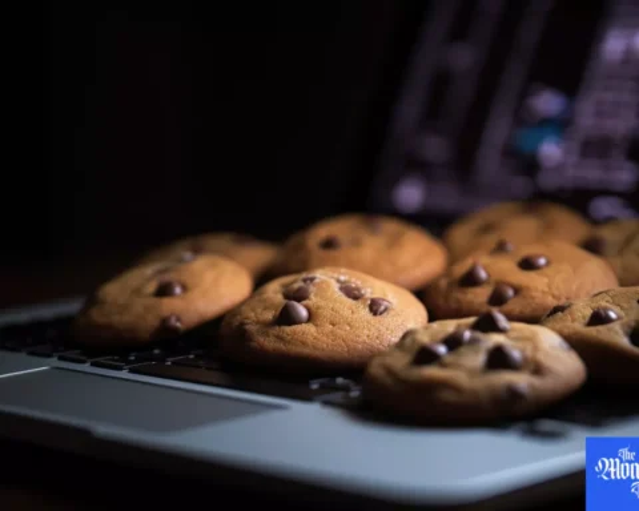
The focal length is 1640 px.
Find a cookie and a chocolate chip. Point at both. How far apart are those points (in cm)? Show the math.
Cookie: at (471, 373), depth ≈ 46.4 cm
Chocolate chip: at (491, 322), depth ≈ 48.6 cm
Difference across the image ≈ 1.6 cm
Depth difference = 48.6 − 46.4 = 2.2 cm
Straight-line distance = √(difference across the image² + depth difference²) = √(1.6² + 2.2²) = 2.7 cm
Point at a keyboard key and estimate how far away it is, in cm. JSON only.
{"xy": [230, 381], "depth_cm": 51.4}
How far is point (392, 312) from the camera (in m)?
0.55
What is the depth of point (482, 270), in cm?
57.8
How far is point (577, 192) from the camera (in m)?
0.72
